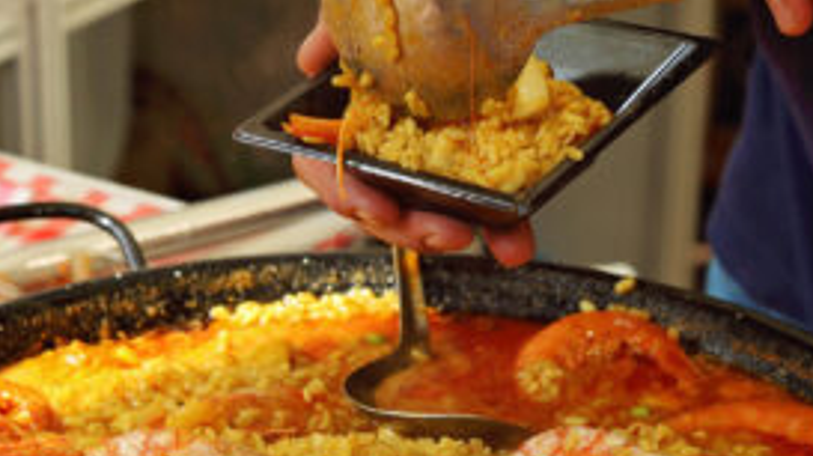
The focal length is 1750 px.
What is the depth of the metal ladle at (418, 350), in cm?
184.9
